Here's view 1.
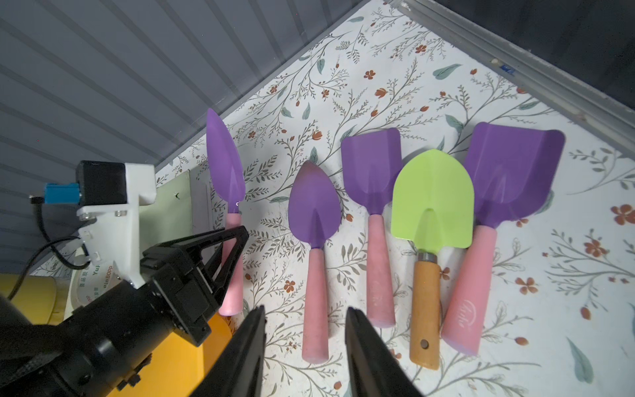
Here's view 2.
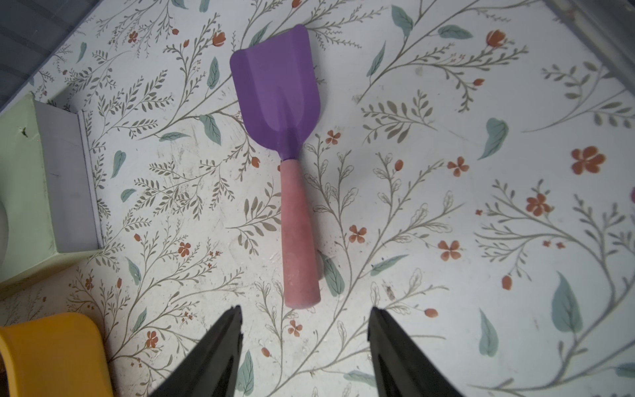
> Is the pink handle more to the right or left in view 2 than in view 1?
left
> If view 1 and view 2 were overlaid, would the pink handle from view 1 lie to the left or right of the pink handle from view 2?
right
